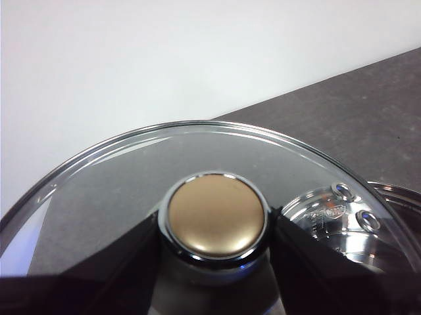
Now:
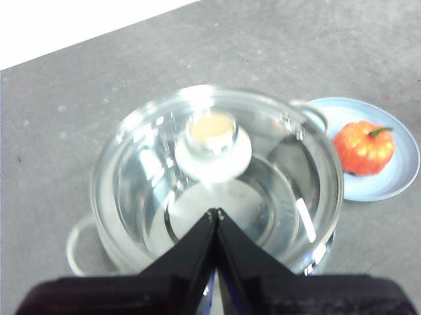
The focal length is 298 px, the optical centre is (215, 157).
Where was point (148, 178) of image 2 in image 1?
hidden
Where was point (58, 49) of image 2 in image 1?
[220, 116]
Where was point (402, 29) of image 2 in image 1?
out of view
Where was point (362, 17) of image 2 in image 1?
out of view
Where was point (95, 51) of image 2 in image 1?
[249, 119]
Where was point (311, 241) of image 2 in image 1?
out of view
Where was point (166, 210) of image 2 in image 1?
hidden
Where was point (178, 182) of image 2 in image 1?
hidden
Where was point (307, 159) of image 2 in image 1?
out of view
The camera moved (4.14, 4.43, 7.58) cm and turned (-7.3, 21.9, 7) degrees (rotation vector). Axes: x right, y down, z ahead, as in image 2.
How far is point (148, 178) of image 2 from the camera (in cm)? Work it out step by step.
Same point in image 1: hidden, so can't triangulate
Depth by eye ≈ 35.6 cm
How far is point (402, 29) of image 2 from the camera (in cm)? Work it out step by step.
Same point in image 1: out of view, so can't triangulate
Depth by eye ≈ 65.6 cm
